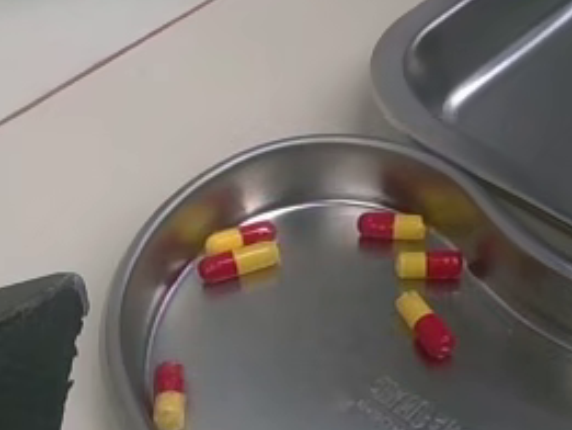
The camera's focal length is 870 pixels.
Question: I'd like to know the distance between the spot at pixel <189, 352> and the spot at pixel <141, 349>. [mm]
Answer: approximately 13 mm

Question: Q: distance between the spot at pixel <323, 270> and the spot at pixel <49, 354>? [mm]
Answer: approximately 156 mm

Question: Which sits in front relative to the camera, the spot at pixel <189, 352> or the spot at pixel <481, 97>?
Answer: the spot at pixel <189, 352>

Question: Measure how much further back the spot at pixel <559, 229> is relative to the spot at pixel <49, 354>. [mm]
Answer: approximately 130 mm

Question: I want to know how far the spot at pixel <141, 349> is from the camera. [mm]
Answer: approximately 220 mm

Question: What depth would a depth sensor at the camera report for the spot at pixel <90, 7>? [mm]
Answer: approximately 350 mm

